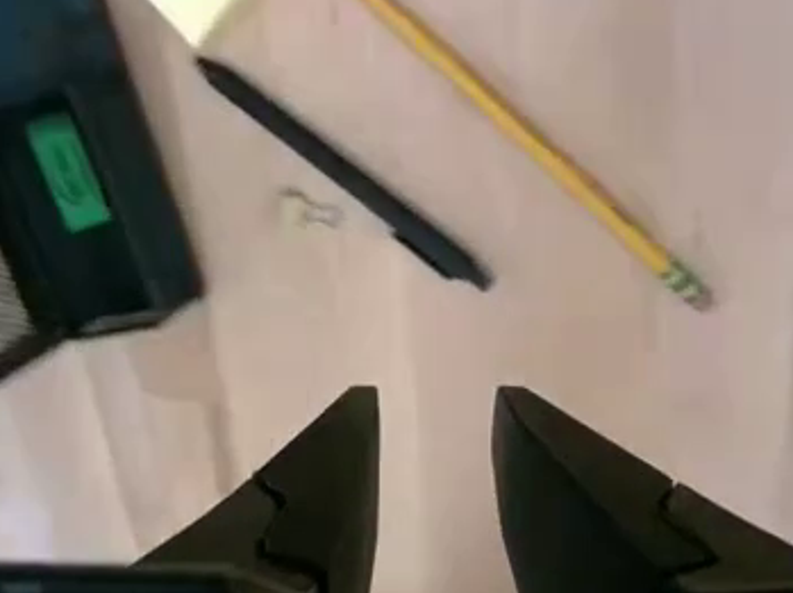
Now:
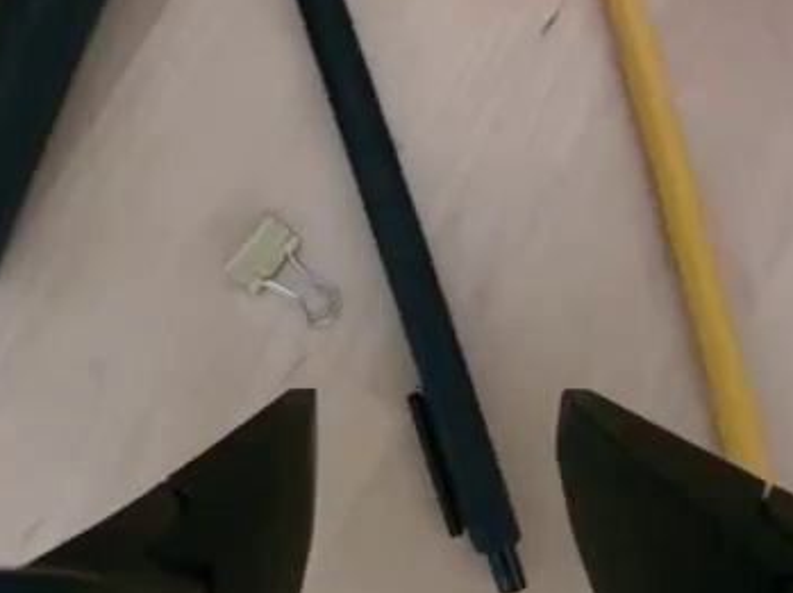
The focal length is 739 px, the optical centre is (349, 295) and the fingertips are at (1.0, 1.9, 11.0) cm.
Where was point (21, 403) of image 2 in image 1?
[256, 333]
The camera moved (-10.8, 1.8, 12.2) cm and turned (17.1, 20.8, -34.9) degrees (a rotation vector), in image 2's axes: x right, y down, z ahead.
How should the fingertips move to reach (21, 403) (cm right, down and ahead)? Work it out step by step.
Match in image 1: (256, 333)
Lens distortion: small
Without the rotation = (256, 333) rotated by (-17.1, -20.8, 34.9) degrees = (-120, 408)
Parallax in x = -120 - 21 = -141 px
Pixels from centre = -120 - 349 = -469 px
Depth = (focal length * move right - pixels from centre * move ahead) / parallax = (739 * (-10.8) - (-469) * 12.2) / (-141) = (-7981.2 - (-5721.8)) / (-141) = -2259.4 / (-141) = 16.0 cm
Right of the camera = (x - centre x) * depth / focal length = (21 - 349) * 16.0 / 739 = -7.1 cm
Down from the camera = (y - centre y) * depth / focal length = (403 - 295) * 16.0 / 739 = 2.3 cm
From the fingertips = (right, down, depth) - fingertips = (-7.1, 2.3, 16.0) - (1.0, 1.9, 11.0) = (-8.1, 0.4, 5.0) cm
Between the fingers? no
